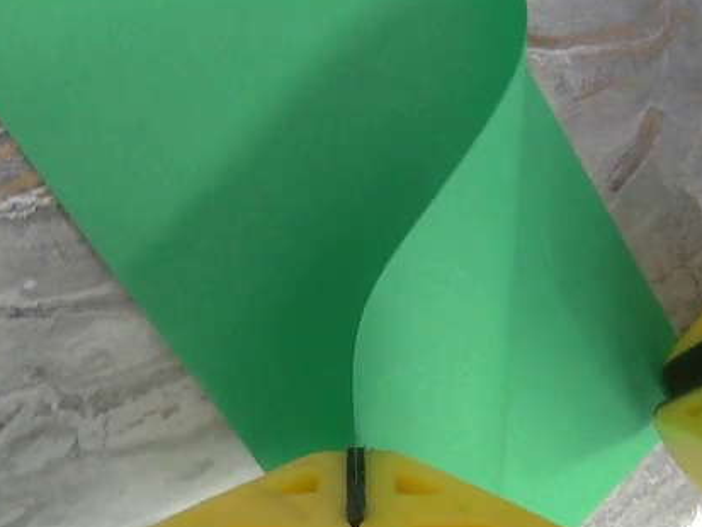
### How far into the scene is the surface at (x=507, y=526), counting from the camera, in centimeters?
6.9 cm

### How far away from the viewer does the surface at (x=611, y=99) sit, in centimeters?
15.2 cm

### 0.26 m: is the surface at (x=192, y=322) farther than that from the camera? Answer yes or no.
no

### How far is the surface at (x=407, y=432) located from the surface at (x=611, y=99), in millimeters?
88 mm

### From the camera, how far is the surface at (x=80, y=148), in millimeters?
112 mm

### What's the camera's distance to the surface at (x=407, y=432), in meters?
0.133 m

